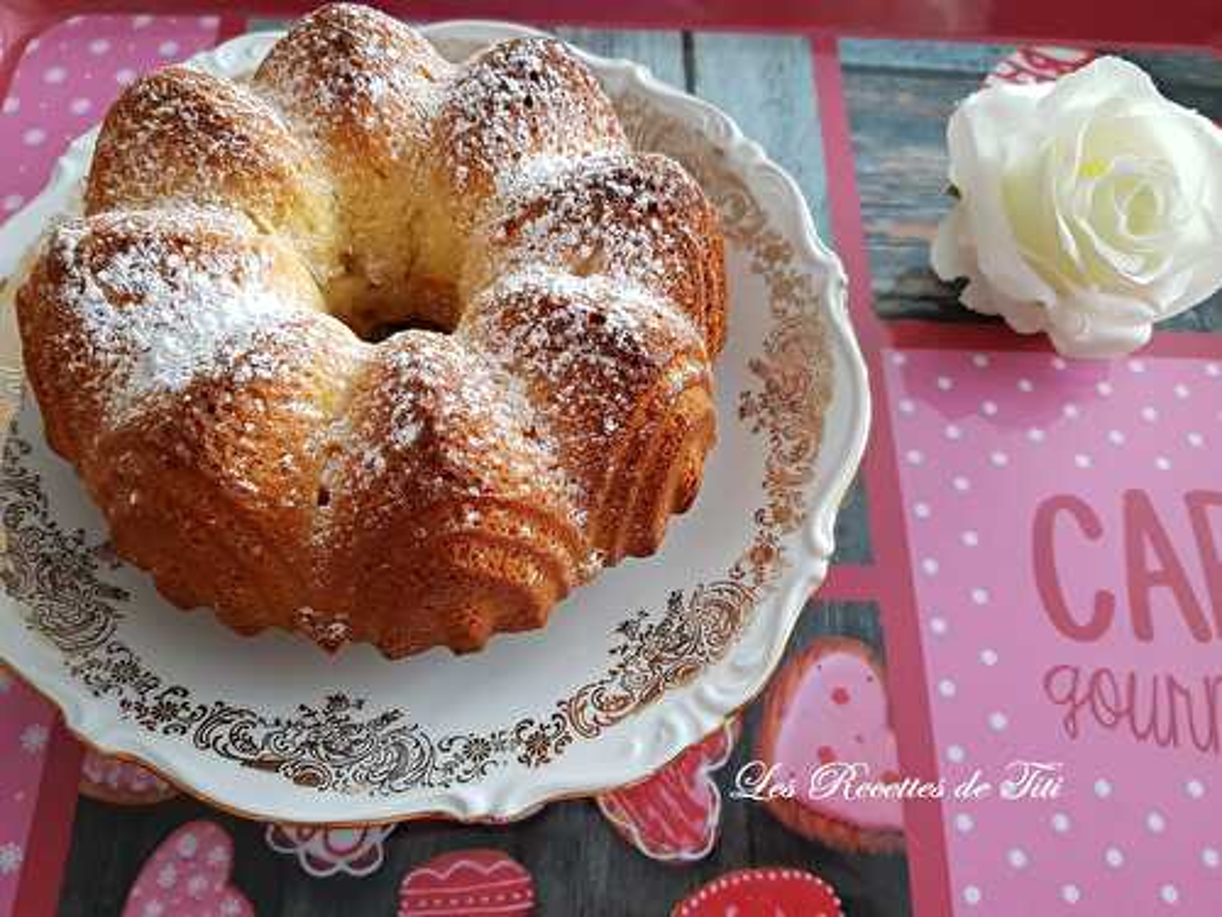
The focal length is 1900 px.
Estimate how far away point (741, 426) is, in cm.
62.4
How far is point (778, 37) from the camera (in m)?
0.754
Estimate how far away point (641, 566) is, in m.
0.599
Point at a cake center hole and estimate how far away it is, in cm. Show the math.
Position in the image: (392, 306)
Edge pixels: (328, 304), (458, 309)
Size in pixels = √((458 - 328)² + (309 - 304)²) = 130 px
Physical size ≈ 4.3 cm
Depth = focal length × physical size / size in pixels = 1900 × 4.3 / 130 = 62.8 cm
